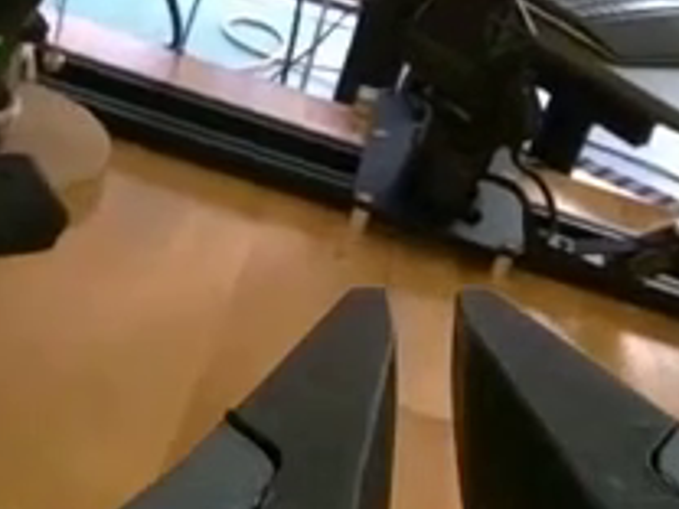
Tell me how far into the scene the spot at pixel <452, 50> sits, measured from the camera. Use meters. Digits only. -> 0.694
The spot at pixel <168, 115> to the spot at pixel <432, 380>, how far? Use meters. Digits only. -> 0.296
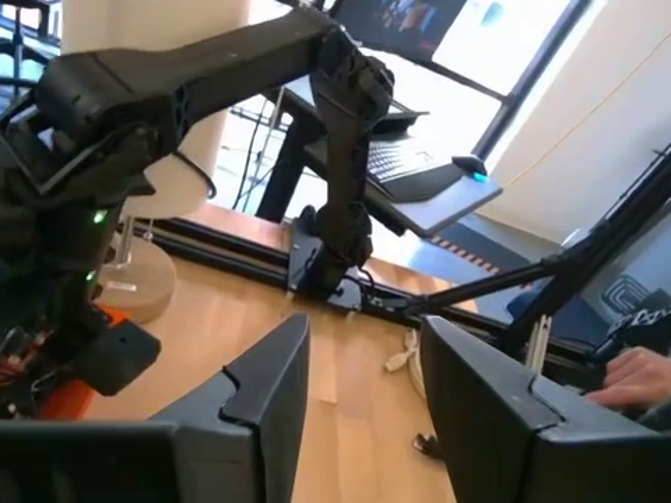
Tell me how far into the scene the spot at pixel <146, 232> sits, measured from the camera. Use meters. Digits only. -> 0.665
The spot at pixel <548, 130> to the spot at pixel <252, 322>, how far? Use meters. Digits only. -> 3.278
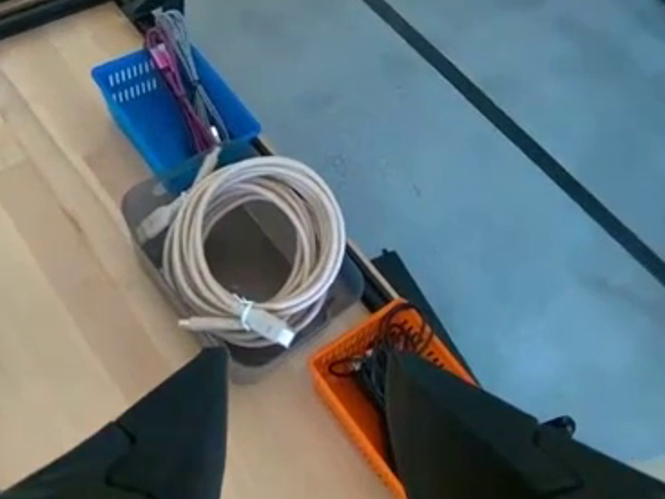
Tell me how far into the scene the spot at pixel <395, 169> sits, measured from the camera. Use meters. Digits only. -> 1.795
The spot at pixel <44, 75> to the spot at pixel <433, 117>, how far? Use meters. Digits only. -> 1.468
